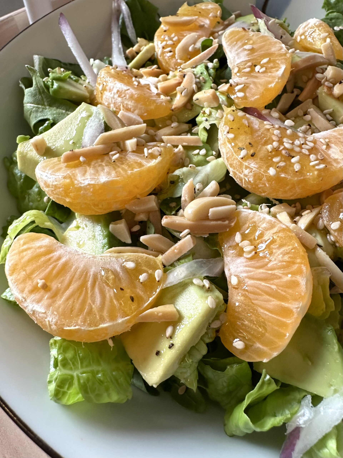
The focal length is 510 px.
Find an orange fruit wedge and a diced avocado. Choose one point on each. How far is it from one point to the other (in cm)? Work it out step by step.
Orange fruit wedge: pixel (80, 287), depth ≈ 13.5 cm
Diced avocado: pixel (183, 336), depth ≈ 13.4 cm
Difference across the image ≈ 3.0 cm
Depth difference = 13.5 - 13.4 = 0.1 cm
Total distance = √(difference across the image² + depth difference²) = √(3.0² + 0.1²) = 3.0 cm
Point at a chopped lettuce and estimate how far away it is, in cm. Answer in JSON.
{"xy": [88, 372], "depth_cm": 14.0}
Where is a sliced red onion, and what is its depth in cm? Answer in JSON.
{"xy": [77, 49], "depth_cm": 20.5}
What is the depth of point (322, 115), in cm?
17.0
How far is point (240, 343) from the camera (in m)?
0.14
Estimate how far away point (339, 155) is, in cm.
14.7
